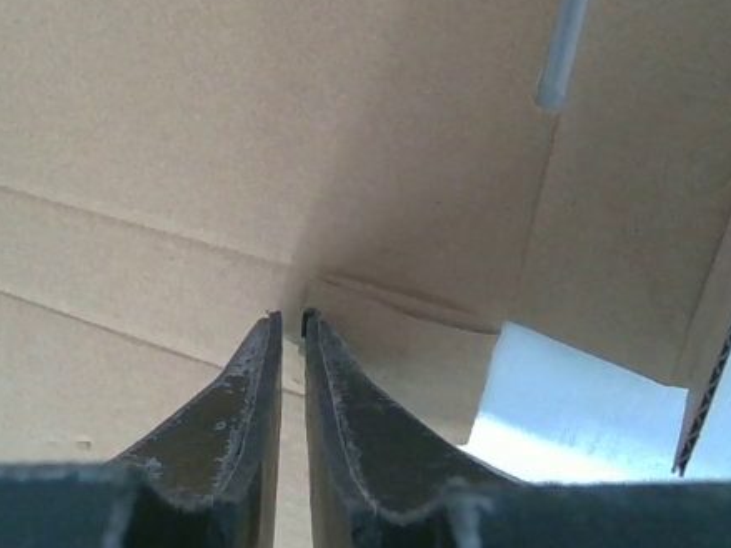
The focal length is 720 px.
The surface at column 598, row 328 has a depth from the camera of 5.2 inches.
The camera is separated from the surface at column 643, row 175 by 4.8 inches.
The surface at column 443, row 187 lies at roughly 5.3 inches from the camera.
